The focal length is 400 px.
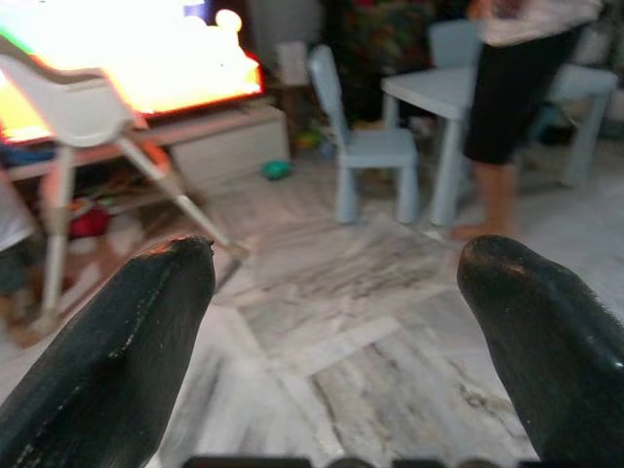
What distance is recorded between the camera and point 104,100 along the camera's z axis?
43.89 inches

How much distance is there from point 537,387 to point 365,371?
3.246ft

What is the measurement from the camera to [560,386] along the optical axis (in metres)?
0.068

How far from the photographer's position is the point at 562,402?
0.068 meters

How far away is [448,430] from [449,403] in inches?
2.60

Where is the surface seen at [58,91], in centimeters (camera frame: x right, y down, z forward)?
(-69.0, -38.6, 106.7)

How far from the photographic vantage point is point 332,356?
1.052 metres

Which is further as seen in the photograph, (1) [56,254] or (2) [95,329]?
(1) [56,254]

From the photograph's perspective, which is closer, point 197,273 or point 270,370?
point 197,273

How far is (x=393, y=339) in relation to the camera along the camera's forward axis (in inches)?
42.63

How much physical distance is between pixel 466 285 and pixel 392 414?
36.06 inches

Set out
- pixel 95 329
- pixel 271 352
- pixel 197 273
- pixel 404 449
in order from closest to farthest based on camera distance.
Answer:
pixel 95 329
pixel 197 273
pixel 404 449
pixel 271 352

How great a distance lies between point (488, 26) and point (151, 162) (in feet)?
3.616

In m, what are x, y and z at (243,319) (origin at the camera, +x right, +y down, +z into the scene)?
(-0.214, 0.255, 1.190)

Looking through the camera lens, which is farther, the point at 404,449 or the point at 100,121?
the point at 100,121

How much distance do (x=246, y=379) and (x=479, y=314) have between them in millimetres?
1006

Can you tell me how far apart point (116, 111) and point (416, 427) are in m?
1.140

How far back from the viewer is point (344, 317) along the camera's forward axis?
116.4 cm

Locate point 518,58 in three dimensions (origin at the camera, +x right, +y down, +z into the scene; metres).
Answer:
(0.512, -0.441, 0.995)

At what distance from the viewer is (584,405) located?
63 millimetres

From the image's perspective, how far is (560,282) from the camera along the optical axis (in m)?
0.073

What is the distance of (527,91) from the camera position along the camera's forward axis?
102.9cm

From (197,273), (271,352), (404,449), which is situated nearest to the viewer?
(197,273)
